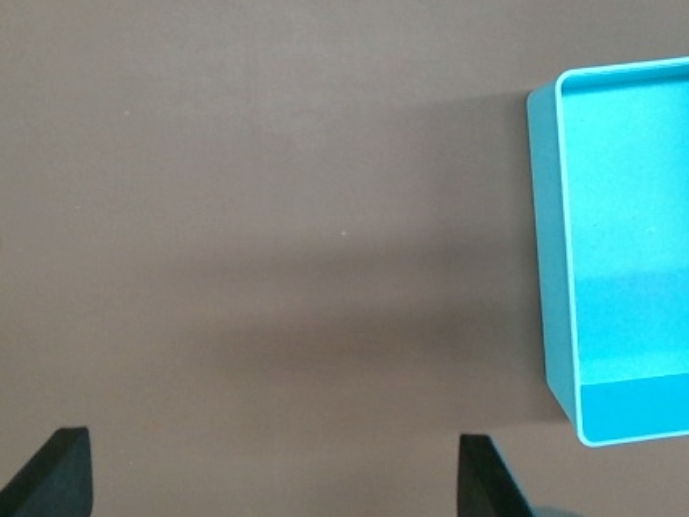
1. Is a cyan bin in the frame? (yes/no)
Yes
